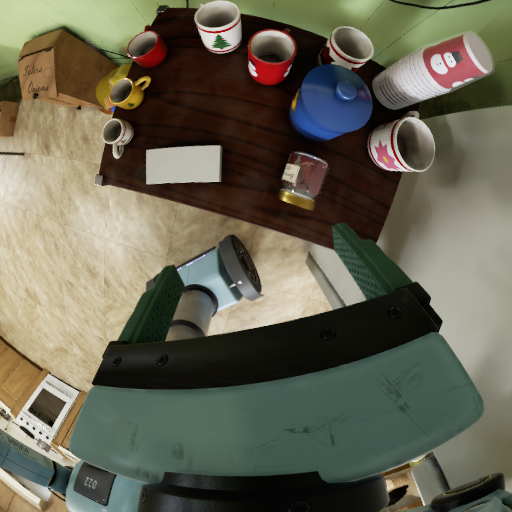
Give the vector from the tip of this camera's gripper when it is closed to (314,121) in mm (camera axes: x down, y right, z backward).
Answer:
(-198, 87, -131)

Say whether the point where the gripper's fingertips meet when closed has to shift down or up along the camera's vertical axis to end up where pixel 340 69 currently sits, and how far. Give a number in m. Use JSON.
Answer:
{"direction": "up", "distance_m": 0.276}

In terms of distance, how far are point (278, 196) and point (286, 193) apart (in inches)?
0.85

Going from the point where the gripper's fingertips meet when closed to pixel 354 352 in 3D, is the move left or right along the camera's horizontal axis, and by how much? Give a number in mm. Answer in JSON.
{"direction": "right", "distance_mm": 26}

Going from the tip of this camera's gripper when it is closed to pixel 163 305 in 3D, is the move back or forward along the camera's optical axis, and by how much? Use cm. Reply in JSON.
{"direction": "back", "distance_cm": 2.9}

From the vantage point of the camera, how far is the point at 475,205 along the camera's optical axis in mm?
293

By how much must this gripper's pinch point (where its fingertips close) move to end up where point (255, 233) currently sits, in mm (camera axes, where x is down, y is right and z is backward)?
(-128, -1, -1121)

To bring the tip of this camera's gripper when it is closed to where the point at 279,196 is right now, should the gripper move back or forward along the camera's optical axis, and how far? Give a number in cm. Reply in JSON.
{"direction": "forward", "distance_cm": 24.2}

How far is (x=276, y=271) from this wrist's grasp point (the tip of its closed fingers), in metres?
1.215

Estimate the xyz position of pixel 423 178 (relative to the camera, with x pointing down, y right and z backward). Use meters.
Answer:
(-0.208, 0.449, -0.466)

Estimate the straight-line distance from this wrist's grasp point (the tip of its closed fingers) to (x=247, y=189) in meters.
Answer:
0.314

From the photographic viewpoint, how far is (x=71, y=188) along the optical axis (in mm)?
1126

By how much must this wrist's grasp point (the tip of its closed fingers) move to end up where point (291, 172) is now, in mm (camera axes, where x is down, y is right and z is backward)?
(-145, 63, -216)

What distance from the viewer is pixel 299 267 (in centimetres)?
135.2

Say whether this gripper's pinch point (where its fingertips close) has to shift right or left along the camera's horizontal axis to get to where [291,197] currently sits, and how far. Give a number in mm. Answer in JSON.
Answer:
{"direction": "right", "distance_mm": 63}

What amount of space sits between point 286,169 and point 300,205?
7.1 centimetres

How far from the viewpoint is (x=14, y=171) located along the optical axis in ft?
3.332

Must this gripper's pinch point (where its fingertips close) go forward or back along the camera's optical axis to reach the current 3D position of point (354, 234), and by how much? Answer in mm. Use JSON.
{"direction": "back", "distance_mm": 29}

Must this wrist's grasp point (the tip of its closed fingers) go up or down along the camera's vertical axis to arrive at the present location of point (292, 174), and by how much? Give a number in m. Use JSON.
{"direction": "up", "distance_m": 0.141}

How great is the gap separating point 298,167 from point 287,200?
61 millimetres
